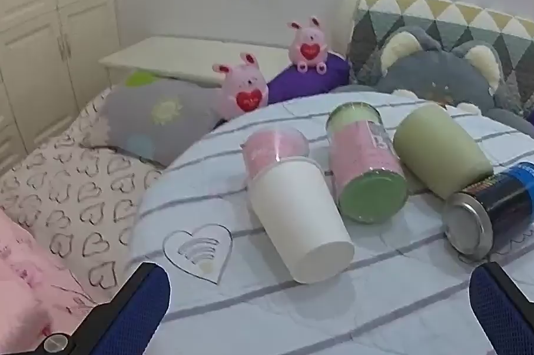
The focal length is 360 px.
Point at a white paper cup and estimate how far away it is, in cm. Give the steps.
Position in the image: (290, 197)
Edge pixels: (276, 164), (325, 280)
Apparent size = sqrt((325 - 276)^2 + (280 - 164)^2) = 126 px
Actual size: about 10.0 cm
Depth = focal length * actual size / apparent size = 360 * 10.0 / 126 = 28.6 cm
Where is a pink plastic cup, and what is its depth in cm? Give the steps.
Position in the image: (271, 147)
Edge pixels: (244, 160), (303, 135)
Apparent size = sqrt((303 - 244)^2 + (160 - 135)^2) = 64 px
Actual size: about 6.4 cm
Depth = focal length * actual size / apparent size = 360 * 6.4 / 64 = 36.0 cm
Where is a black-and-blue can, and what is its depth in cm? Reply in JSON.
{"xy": [487, 213], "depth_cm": 27.1}
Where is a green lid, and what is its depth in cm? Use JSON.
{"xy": [375, 194], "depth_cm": 31.7}
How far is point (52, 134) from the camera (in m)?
1.52
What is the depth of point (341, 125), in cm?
37.9
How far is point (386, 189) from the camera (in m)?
0.32
